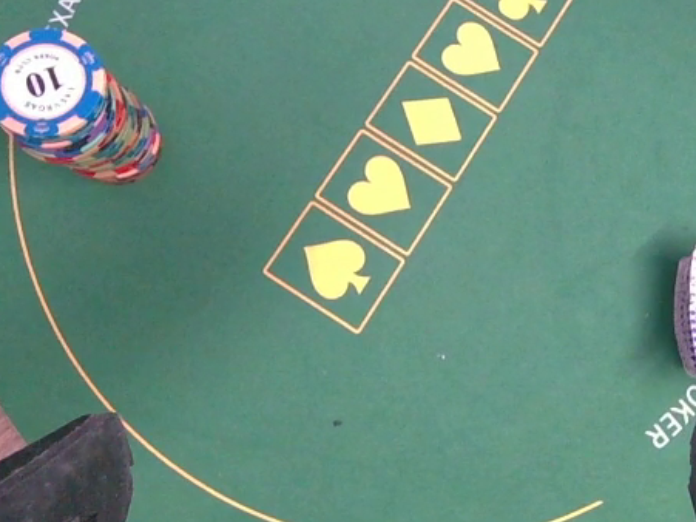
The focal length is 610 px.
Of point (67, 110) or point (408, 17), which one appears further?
point (408, 17)

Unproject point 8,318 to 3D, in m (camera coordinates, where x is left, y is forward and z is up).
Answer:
(0.158, 0.299, -0.027)

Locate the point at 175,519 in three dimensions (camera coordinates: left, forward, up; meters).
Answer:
(0.078, 0.288, -0.117)

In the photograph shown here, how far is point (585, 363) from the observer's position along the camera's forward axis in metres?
0.29

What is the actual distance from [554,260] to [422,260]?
68mm

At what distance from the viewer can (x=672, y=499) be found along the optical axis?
286 millimetres

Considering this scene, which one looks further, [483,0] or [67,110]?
[483,0]

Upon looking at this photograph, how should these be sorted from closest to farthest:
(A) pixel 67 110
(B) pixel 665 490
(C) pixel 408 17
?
(A) pixel 67 110
(B) pixel 665 490
(C) pixel 408 17

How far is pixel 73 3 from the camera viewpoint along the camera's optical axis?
31.8cm

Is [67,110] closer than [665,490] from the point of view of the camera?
Yes

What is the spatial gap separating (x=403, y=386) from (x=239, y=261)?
10.0 cm

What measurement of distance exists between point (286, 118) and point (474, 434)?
183 mm

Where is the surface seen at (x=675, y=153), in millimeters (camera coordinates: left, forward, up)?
(-176, 307, 58)

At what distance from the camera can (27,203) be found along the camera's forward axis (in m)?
0.30

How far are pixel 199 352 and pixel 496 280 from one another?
0.15 m

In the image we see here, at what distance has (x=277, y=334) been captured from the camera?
0.30m

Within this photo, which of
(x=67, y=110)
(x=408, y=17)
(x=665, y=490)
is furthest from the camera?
(x=408, y=17)

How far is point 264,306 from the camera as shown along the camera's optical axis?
29.9 centimetres

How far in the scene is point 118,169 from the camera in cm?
28.3

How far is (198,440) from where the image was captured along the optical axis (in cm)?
29.2

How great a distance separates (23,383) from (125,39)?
17.5cm

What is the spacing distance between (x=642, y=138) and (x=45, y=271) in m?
0.31

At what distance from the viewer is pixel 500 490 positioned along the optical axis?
11.32 inches
